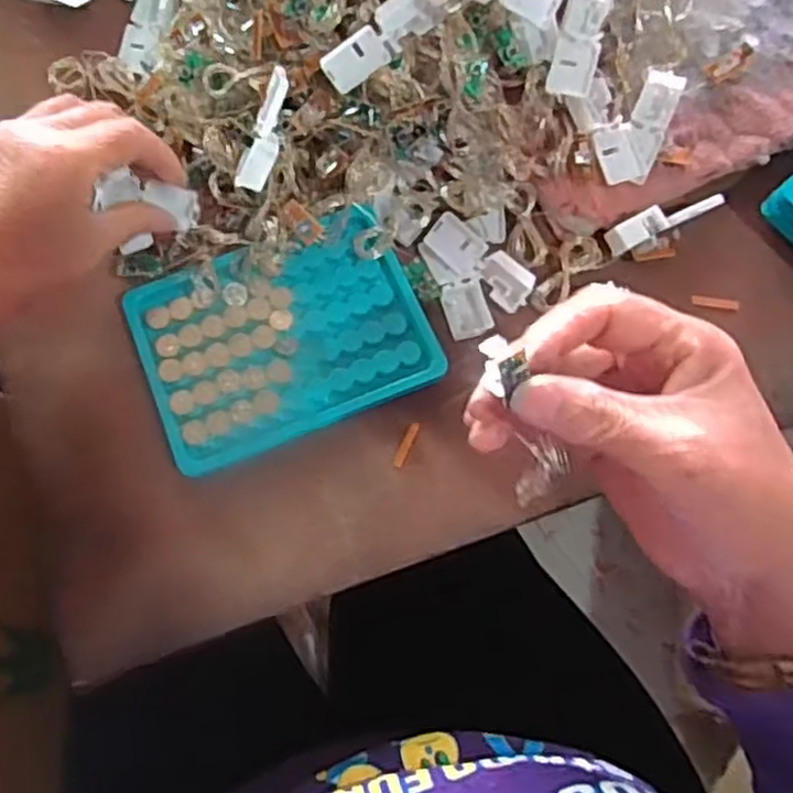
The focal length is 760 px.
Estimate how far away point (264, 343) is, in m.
0.352
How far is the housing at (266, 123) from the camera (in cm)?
34.4
